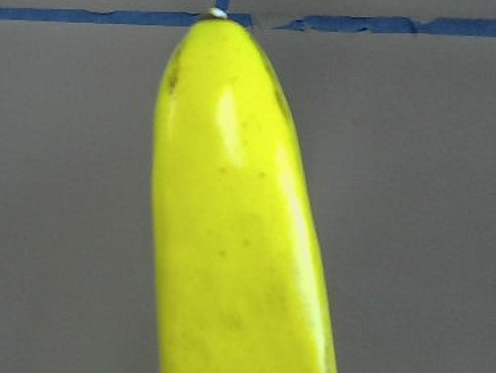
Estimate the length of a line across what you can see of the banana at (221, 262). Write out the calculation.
True size ≈ 3.5 cm
Edge pixels: (156, 269), (318, 253)
Size in pixels = √((318 − 156)² + (269 − 253)²) = 163 px
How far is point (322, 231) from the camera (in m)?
0.389
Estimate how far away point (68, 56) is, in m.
0.472
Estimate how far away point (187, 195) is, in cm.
12.9
